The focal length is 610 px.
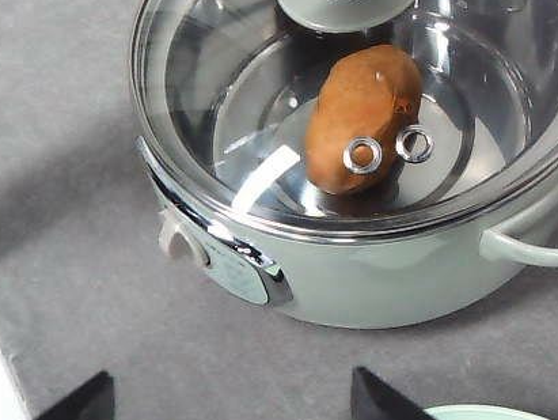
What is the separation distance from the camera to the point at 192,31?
378 millimetres

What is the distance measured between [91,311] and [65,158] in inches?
5.39

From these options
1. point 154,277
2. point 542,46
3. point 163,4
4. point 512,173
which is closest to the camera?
point 512,173

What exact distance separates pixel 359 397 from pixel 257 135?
0.318 metres

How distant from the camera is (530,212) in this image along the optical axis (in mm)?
277

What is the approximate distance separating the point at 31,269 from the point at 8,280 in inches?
0.74

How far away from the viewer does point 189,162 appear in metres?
0.309

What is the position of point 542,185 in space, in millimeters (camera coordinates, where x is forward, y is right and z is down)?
(271, 111, -10)

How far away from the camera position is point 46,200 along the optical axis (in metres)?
0.466

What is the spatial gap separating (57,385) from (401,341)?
22.5 cm

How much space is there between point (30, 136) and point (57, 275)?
5.29 inches

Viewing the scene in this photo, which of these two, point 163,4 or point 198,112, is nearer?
point 163,4

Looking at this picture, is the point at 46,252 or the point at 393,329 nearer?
the point at 393,329

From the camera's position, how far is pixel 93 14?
55.6 centimetres

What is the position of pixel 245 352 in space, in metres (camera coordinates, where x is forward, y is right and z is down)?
(0.387, -0.022, 0.091)

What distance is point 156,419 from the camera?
37.5 centimetres

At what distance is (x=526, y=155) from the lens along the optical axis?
11.04 inches

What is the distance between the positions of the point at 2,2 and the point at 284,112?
0.338 meters

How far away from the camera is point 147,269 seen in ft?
1.398

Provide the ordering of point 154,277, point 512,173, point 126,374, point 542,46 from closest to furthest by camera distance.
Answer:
point 512,173 → point 542,46 → point 126,374 → point 154,277

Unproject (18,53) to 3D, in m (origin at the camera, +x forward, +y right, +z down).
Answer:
(0.548, -0.235, -0.141)

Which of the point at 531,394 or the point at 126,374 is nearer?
the point at 531,394

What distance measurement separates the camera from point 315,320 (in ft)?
1.132
